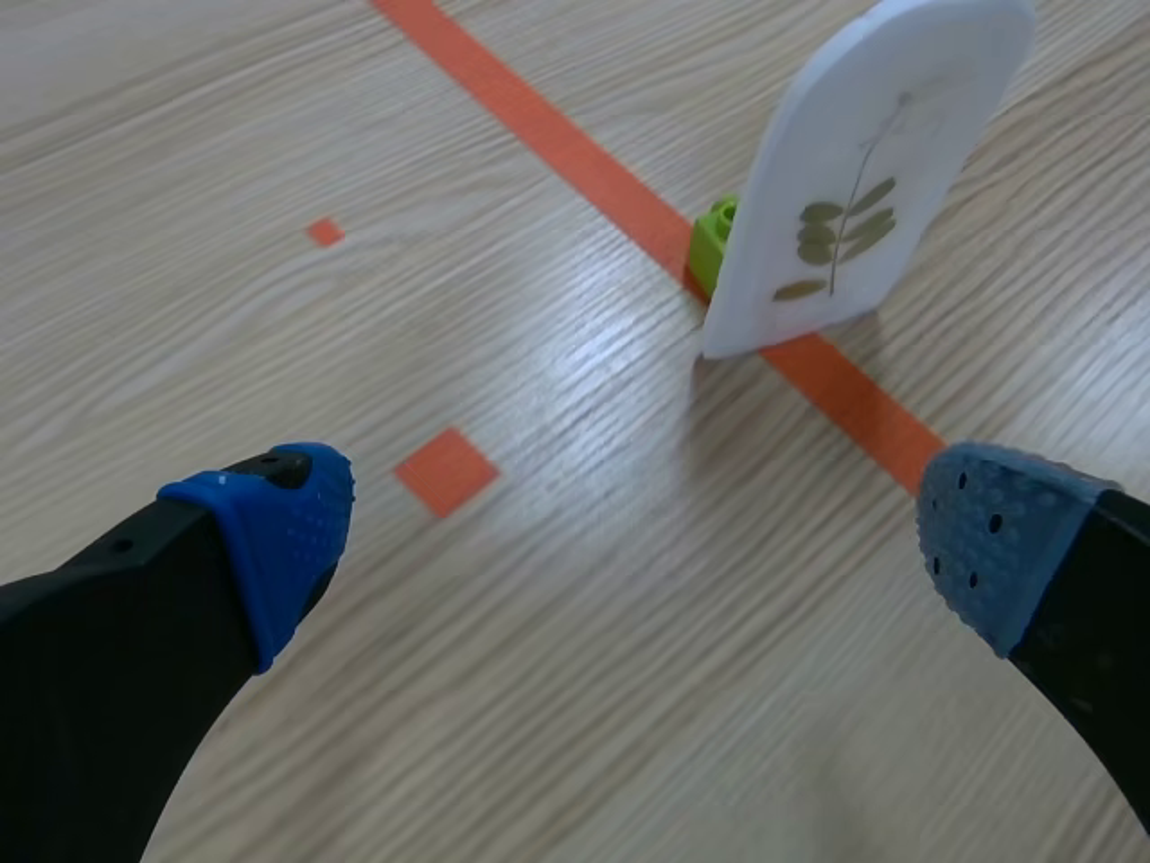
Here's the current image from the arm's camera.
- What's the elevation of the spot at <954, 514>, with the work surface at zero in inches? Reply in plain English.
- The spot at <954, 514> is 3 inches above the work surface.
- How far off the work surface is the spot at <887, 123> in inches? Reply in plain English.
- The spot at <887, 123> is 3 inches above the work surface.
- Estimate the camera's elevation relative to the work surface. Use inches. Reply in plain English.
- The lens's height over the work surface is 6 inches.
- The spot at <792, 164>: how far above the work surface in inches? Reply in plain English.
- Relative to the work surface, the height of the spot at <792, 164> is 3 inches.
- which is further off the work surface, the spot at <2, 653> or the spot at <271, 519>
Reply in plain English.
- Of the spot at <2, 653> and the spot at <271, 519>, the spot at <2, 653> is higher.
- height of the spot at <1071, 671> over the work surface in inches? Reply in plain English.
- The spot at <1071, 671> is 3 inches above the work surface.
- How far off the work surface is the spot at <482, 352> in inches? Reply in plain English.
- Measured up from the work surface, the spot at <482, 352> is at 0 inches.
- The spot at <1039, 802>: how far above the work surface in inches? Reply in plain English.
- The spot at <1039, 802> is 0 inches above the work surface.
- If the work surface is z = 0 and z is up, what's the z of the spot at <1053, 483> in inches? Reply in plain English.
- Relative to the work surface, the height of the spot at <1053, 483> is 4 inches.
